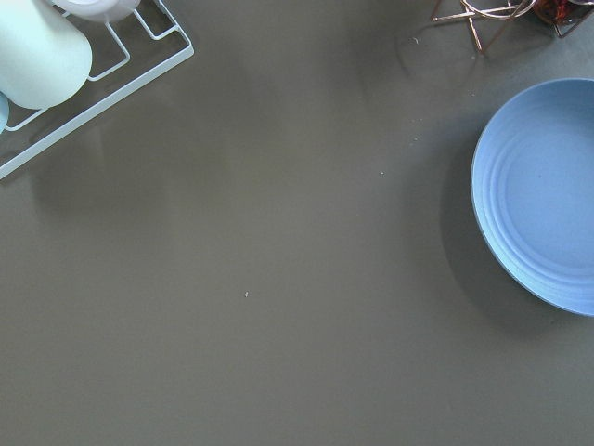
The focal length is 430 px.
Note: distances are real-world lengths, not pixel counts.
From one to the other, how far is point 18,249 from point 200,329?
18.3 cm

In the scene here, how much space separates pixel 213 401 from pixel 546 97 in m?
0.423

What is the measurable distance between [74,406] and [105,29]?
357mm

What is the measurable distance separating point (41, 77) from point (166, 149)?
0.127m

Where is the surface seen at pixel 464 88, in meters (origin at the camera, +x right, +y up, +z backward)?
(0.169, 0.139, -0.437)

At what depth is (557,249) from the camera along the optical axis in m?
0.410

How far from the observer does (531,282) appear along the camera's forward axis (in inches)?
15.47

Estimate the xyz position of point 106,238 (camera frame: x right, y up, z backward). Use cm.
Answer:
(-17.6, -1.2, -39.8)

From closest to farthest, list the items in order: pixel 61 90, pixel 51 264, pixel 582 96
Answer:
1. pixel 61 90
2. pixel 51 264
3. pixel 582 96

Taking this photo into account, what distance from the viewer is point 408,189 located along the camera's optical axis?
417 mm

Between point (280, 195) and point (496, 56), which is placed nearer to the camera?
point (280, 195)

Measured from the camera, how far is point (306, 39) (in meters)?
0.439

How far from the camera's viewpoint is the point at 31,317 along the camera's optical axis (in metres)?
0.384

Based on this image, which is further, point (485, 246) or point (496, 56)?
point (496, 56)

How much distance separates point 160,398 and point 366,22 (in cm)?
41.2

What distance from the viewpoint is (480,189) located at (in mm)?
405

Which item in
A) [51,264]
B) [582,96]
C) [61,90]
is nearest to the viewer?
[61,90]

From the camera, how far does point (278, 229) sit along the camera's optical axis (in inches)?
15.95

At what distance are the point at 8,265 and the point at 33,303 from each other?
0.043m

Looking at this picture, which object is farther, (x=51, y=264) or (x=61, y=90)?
(x=51, y=264)

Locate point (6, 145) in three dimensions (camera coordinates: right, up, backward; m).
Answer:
(-0.275, 0.076, -0.407)

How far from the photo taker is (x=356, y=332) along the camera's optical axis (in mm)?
392

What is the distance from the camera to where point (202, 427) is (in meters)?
0.373
